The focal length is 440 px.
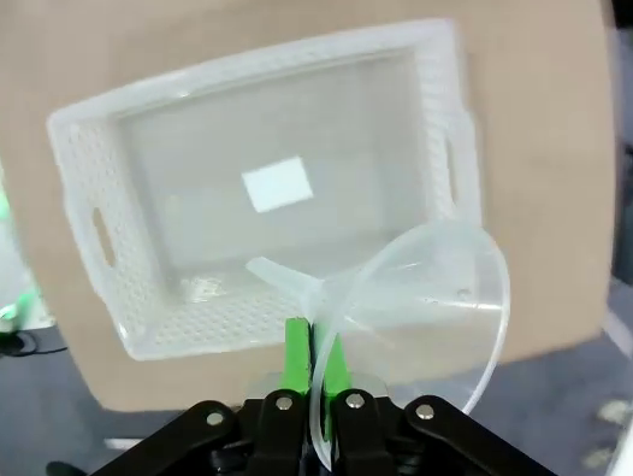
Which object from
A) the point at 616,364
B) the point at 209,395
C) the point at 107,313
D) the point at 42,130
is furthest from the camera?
the point at 616,364

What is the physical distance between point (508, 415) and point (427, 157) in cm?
158.6

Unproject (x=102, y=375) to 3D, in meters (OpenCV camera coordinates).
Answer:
(-0.243, 0.158, 0.440)

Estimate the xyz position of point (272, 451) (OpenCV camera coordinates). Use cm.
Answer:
(-0.9, 4.5, 8.5)

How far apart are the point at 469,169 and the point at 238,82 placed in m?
0.190

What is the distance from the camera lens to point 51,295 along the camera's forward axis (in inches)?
15.99

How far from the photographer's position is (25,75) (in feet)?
1.067

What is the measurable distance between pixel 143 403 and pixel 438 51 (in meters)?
0.461

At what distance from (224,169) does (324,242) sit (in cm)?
10.7

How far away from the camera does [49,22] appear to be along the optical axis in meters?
0.308

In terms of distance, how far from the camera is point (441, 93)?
0.278 m

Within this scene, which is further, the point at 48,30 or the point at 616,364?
the point at 616,364

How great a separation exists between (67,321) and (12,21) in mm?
319

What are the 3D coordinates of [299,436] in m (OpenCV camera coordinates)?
(-0.004, 0.044, 0.090)

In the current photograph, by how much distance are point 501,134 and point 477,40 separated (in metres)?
0.082

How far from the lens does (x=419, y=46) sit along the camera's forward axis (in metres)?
0.316

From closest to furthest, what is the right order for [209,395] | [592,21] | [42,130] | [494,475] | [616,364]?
[494,475] → [592,21] → [42,130] → [209,395] → [616,364]

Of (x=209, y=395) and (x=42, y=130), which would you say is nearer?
(x=42, y=130)

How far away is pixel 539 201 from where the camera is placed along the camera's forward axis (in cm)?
36.3

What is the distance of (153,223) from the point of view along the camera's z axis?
0.376m

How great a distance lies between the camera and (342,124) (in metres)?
0.343

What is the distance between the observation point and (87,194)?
11.91 inches

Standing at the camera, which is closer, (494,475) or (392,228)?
(494,475)
